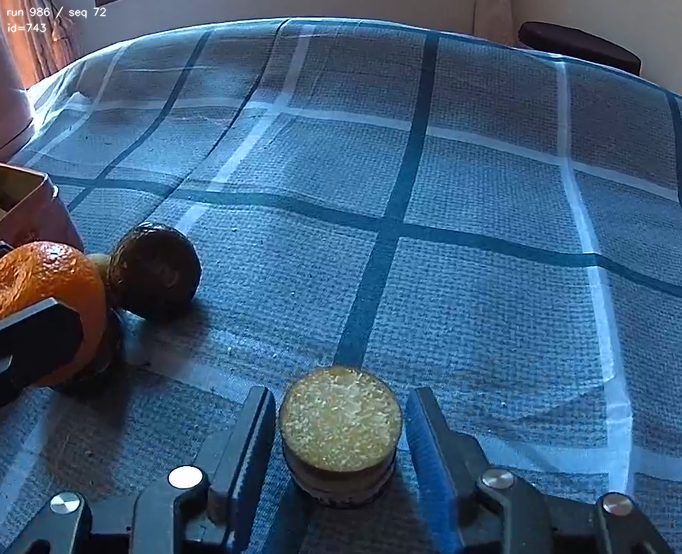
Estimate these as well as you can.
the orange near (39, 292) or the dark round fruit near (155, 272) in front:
The orange.
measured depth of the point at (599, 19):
62.2 inches.
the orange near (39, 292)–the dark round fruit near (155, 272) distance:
2.5 inches.
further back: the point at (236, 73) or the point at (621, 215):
The point at (236, 73).
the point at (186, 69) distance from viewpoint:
12.8 inches.
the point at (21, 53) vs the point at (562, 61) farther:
The point at (21, 53).
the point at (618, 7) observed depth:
57.4 inches.
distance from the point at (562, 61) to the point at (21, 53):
43.4 inches.
